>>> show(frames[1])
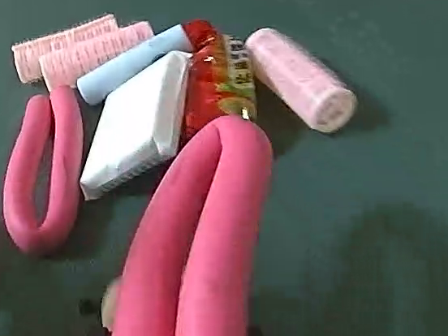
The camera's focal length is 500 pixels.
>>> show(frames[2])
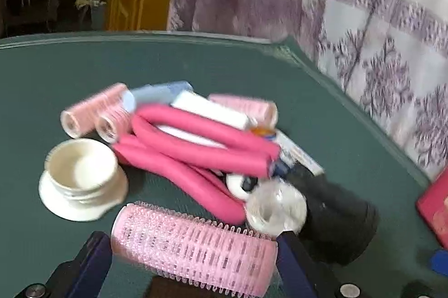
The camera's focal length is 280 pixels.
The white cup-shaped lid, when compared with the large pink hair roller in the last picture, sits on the left.
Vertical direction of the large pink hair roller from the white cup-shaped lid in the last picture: down
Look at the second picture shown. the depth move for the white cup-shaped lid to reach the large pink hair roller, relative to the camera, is closer
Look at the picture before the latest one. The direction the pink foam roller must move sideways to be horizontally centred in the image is right.
